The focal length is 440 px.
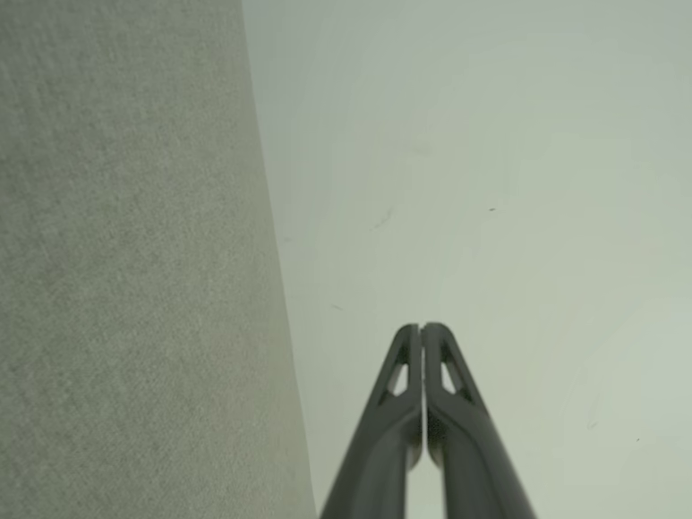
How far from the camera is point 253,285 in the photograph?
0.987 ft

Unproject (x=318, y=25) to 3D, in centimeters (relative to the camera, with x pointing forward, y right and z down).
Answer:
(53.8, -3.2, -27.9)

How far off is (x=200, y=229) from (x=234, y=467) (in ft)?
0.498

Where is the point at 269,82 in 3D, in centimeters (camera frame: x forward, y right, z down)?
(58.7, -9.7, -22.7)

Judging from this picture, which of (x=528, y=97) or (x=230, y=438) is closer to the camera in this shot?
(x=230, y=438)

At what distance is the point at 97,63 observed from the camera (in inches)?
6.30

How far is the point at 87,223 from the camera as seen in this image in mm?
158

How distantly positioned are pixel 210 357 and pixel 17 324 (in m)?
0.117

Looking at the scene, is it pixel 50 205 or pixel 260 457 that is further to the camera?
pixel 260 457

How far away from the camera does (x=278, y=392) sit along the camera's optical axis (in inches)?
14.57

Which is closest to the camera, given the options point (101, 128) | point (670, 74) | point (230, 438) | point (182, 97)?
point (101, 128)

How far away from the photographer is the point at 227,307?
0.858 ft

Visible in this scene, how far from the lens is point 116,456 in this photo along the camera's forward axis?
0.575 ft

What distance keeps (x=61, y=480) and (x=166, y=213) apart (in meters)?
0.106

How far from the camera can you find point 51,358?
146mm

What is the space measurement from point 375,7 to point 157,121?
41.4 centimetres

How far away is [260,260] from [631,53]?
0.458m

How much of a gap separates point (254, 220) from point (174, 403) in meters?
0.132

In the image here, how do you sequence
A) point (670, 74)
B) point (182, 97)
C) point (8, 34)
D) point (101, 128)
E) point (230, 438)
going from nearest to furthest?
point (8, 34) < point (101, 128) < point (182, 97) < point (230, 438) < point (670, 74)

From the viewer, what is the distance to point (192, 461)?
230 mm

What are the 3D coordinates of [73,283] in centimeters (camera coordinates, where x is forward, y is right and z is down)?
(15.3, -8.7, 0.8)

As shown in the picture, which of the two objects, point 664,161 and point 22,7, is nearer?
point 22,7

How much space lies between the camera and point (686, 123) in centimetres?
45.2
